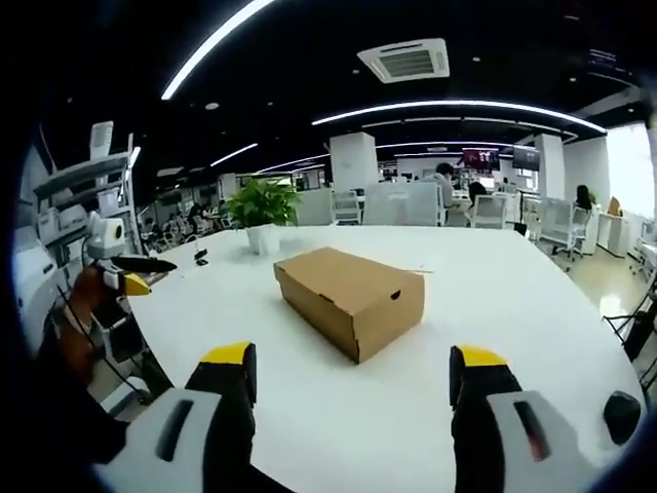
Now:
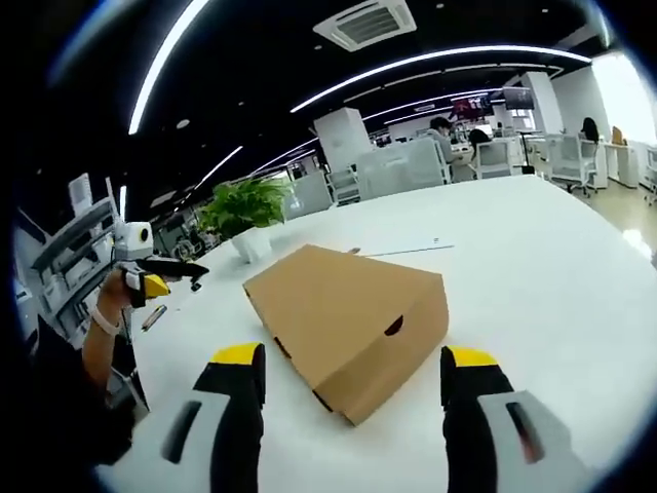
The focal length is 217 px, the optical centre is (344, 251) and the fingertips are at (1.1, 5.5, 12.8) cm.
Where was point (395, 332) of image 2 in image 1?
[395, 298]
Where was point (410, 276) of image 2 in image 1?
[404, 274]
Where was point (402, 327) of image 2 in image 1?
[398, 298]
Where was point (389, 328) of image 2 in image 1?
[393, 294]
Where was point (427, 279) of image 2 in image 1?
[415, 278]
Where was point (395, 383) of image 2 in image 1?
[383, 342]
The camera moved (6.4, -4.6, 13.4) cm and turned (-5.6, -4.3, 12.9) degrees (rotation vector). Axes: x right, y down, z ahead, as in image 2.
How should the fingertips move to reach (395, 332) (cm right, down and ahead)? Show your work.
Same point in image 1: (395, 298)
Lens distortion: small
Without the rotation = (395, 298) rotated by (5.6, 4.3, -12.9) degrees = (419, 263)
Parallax in y = 263 - 332 = -69 px
Pixels from centre = 263 - 251 = 12 px
Depth = (focal length * move down - pixels from centre * move ahead) / parallax = (217 * (-4.6) - 12 * 13.4) / (-69) = (-998.2 - 160.8) / (-69) = -1159 / (-69) = 16.8 cm
Right of the camera ~ 4.2 cm
Down from the camera ~ 6.7 cm
From the fingertips = (right, down, depth) - fingertips = (4.2, 6.7, 16.8) - (1.1, 5.5, 12.8) = (3.1, 1.2, 4.0) cm
Is that point where the fingertips would close? no
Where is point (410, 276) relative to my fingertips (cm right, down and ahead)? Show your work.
Same point in image 1: (404, 274)
Lens distortion: small
Without the rotation = (404, 274) rotated by (5.6, 4.3, -12.9) degrees = (423, 237)
Parallax in y = 237 - 276 = -39 px
Pixels from centre = 237 - 251 = -14 px
Depth = (focal length * move down - pixels from centre * move ahead) / parallax = (217 * (-4.6) - (-14) * 13.4) / (-39) = (-998.2 - (-187.6)) / (-39) = -810.6 / (-39) = 20.8 cm
Right of the camera ~ 6.5 cm
Down from the camera ~ 2.6 cm
From the fingertips = (right, down, depth) - fingertips = (6.5, 2.6, 20.8) - (1.1, 5.5, 12.8) = (5.4, -2.9, 8.0) cm
Is that point where the fingertips would close? no
